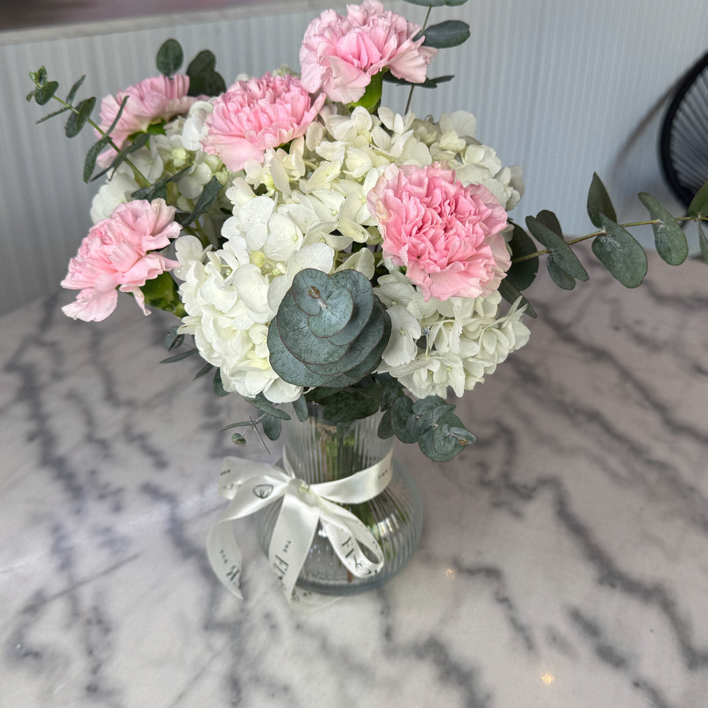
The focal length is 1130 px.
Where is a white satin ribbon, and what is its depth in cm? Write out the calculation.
Position in the image: (296, 521)
Opposite edges: (212, 527), (361, 521)
Apparent span = sqrt((361 - 212)^2 + (527 - 521)^2) = 149 px
True span ≈ 10.4 cm
Distance = focal length * true span / apparent span = 1130 * 10.4 / 149 = 78.9 cm
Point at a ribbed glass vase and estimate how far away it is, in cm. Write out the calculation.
Position in the image: (377, 514)
Opposite edges: (319, 405), (373, 587)
Apparent span = sqrt((373 - 319)^2 + (587 - 405)^2) = 190 px
True span ≈ 13.5 cm
Distance = focal length * true span / apparent span = 1130 * 13.5 / 190 = 80.3 cm
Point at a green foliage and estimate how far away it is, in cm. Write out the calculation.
Position in the image: (328, 330)
Opposite edges: (283, 379), (369, 282)
Apparent span = sqrt((369 - 283)^2 + (379 - 282)^2) = 130 px
True span ≈ 6.6 cm
Distance = focal length * true span / apparent span = 1130 * 6.6 / 130 = 57.4 cm
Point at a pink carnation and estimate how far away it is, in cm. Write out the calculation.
Position in the image: (441, 230)
Opposite edges: (382, 176), (498, 284)
Apparent span = sqrt((498 - 382)^2 + (284 - 176)^2) = 158 px
True span ≈ 8.2 cm
Distance = focal length * true span / apparent span = 1130 * 8.2 / 158 = 58.6 cm
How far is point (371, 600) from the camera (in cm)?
79.4
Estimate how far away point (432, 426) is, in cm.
66.4
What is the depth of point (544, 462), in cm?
92.1
